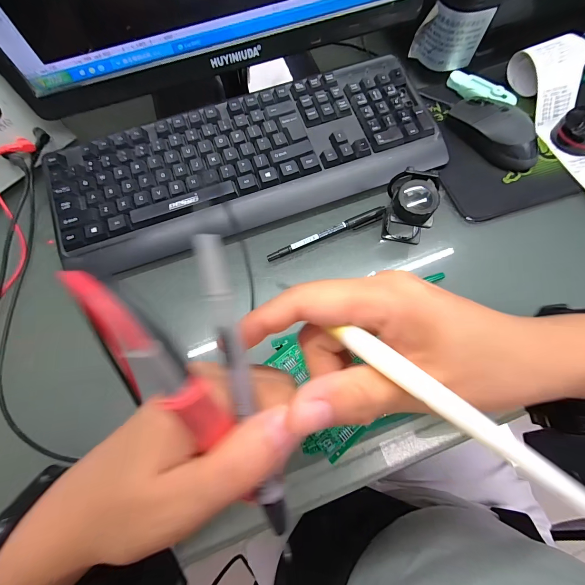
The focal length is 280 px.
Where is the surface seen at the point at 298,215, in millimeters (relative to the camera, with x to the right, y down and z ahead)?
(7, -87, 317)

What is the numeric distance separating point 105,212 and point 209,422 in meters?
0.288

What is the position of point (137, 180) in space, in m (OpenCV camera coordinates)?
(-0.168, -0.121, 0.303)

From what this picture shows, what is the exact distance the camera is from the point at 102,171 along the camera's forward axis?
30.8cm

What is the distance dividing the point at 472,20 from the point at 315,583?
660 mm

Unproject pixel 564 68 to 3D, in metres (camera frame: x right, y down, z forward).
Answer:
(0.318, -0.262, 0.328)

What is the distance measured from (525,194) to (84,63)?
489mm

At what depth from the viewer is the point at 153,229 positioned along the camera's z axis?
291 mm

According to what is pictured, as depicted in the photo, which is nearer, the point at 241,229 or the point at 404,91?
the point at 241,229

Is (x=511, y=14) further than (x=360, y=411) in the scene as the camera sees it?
Yes

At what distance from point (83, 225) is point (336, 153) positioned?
280mm

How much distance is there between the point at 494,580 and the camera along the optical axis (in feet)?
0.652

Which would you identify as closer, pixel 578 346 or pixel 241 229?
pixel 578 346

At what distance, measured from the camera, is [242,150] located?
12.20 inches

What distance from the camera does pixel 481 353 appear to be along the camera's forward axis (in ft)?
0.366

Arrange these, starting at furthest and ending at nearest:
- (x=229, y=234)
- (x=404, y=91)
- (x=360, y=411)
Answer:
(x=404, y=91) → (x=229, y=234) → (x=360, y=411)

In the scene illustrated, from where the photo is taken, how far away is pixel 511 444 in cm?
8.1

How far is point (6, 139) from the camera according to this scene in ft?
1.022

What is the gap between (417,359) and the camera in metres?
0.112

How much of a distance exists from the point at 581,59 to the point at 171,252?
1.702 ft

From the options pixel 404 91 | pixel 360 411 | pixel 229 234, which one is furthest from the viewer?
pixel 404 91

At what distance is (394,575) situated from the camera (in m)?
0.244
